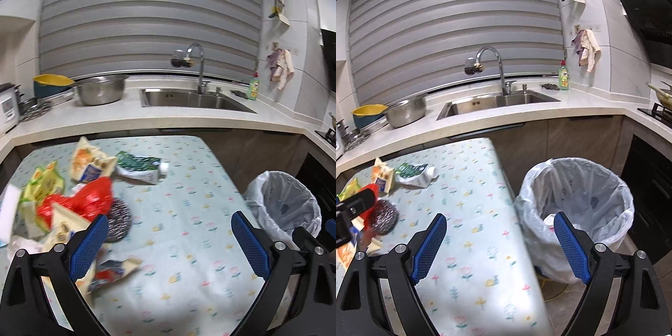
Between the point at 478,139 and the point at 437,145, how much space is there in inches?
6.28

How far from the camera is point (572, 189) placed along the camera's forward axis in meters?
0.45

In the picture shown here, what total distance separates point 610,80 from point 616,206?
811 mm

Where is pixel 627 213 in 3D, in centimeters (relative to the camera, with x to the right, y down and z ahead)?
(24.5, 8.7, 24.0)

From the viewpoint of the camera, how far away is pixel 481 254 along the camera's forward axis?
0.22 metres

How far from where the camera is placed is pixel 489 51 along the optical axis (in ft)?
2.98

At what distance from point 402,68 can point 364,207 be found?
1167 mm

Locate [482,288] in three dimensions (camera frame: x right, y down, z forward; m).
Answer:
(-0.029, 0.165, 0.173)

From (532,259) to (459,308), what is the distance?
0.19 metres

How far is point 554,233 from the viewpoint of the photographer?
23.3cm

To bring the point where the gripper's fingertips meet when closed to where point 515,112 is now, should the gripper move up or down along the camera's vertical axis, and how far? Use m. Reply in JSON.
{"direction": "up", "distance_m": 0.247}

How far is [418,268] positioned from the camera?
0.06 m

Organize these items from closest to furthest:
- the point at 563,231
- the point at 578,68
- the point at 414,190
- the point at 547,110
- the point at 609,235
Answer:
the point at 563,231, the point at 609,235, the point at 414,190, the point at 547,110, the point at 578,68

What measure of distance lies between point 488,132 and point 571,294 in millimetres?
944

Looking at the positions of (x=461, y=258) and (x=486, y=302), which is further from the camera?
(x=461, y=258)

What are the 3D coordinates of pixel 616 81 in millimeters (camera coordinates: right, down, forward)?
(690, -537, 697)

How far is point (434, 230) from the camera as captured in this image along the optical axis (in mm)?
89

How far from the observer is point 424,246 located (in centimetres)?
7.4

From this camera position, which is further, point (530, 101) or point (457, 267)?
point (530, 101)

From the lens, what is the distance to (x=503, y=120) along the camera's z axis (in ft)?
1.87

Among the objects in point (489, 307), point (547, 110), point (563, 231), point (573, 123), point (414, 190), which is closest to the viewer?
point (563, 231)

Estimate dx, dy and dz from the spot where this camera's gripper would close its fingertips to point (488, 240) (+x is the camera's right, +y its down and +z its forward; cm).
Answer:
(-2.2, 7.5, 11.2)

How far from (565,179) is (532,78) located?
3.160ft

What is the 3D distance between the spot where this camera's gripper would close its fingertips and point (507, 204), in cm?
17.6

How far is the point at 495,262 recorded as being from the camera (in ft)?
0.67

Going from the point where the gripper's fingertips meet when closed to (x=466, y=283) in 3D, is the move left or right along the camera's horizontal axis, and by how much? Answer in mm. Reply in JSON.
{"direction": "left", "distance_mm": 51}

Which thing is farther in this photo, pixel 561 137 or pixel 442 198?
pixel 561 137
